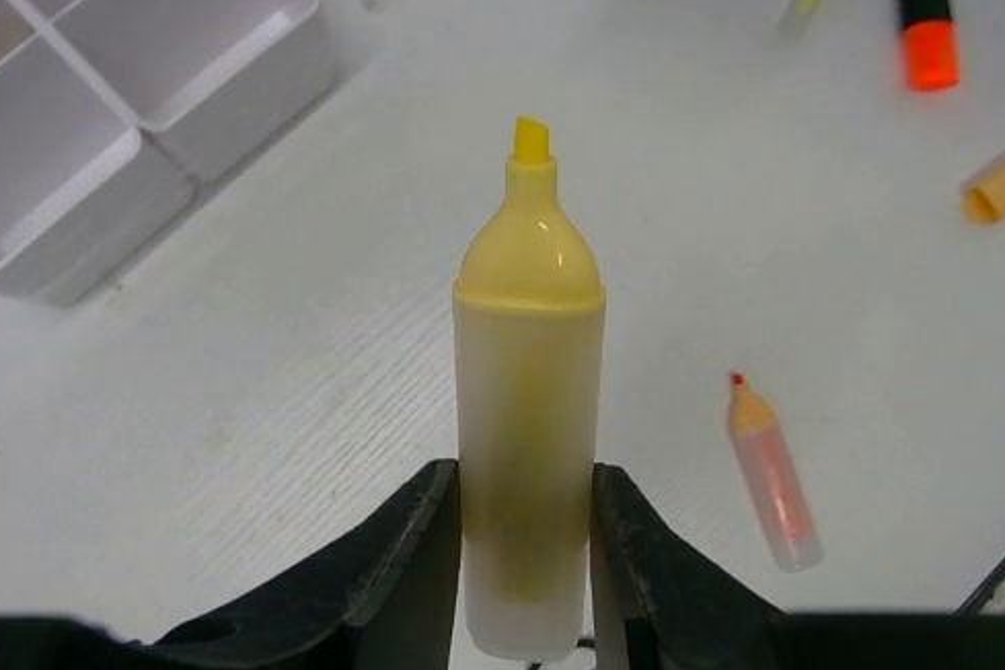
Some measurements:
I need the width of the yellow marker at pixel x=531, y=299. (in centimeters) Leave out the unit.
2.3
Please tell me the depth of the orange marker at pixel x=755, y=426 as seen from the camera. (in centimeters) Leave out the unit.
40.6
